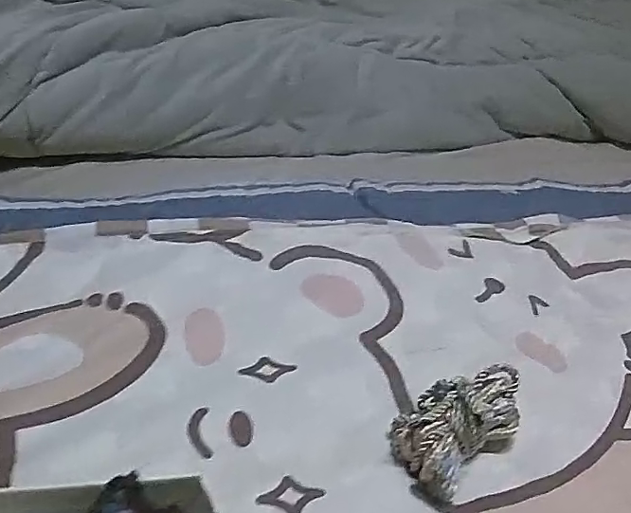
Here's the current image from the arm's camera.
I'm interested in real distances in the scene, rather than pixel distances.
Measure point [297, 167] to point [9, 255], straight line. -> 12.7 in
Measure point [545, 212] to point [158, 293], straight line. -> 16.1 in
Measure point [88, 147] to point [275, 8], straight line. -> 12.3 in
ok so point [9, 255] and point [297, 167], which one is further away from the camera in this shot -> point [297, 167]
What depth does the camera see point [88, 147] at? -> 26.9 in
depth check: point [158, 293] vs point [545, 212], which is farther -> point [545, 212]
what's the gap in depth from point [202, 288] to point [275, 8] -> 13.4 in
